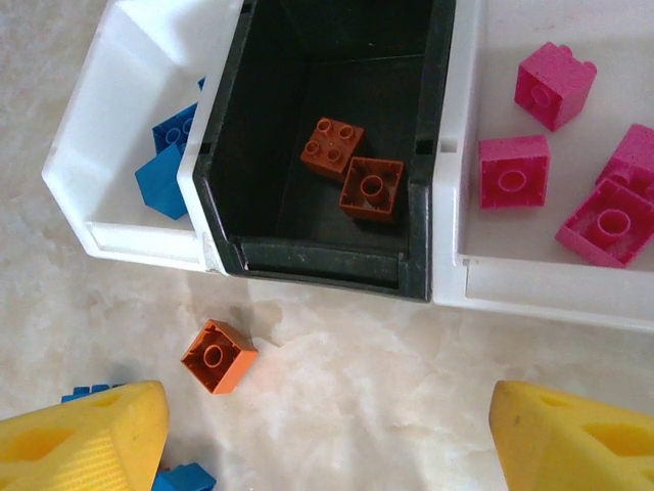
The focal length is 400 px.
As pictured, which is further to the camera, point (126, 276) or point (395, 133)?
point (126, 276)

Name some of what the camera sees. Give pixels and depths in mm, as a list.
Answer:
- marbled beige tabletop [368, 348]: 230 mm
- loose orange-brown square brick [218, 356]: 243 mm

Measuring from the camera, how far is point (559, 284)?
6.58 inches

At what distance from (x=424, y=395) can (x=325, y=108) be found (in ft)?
0.646

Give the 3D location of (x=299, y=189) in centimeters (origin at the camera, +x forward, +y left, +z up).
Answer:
(27.1, 1.8, 4.0)

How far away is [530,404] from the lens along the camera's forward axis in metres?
0.077

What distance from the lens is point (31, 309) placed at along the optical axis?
1.101ft

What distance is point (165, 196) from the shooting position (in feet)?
0.892

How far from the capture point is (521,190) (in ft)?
0.675

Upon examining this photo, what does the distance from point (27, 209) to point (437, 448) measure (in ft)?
1.332

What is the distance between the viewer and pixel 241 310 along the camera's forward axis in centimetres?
26.5

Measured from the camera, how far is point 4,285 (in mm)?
356

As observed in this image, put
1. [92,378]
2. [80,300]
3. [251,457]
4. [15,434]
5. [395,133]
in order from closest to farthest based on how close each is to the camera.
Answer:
1. [15,434]
2. [251,457]
3. [395,133]
4. [92,378]
5. [80,300]

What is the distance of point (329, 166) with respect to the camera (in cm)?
24.6

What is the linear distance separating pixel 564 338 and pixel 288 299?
15.4cm

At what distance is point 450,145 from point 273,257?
11.0 cm

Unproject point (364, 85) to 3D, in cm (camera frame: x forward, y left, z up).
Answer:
(27.8, -2.6, 11.4)
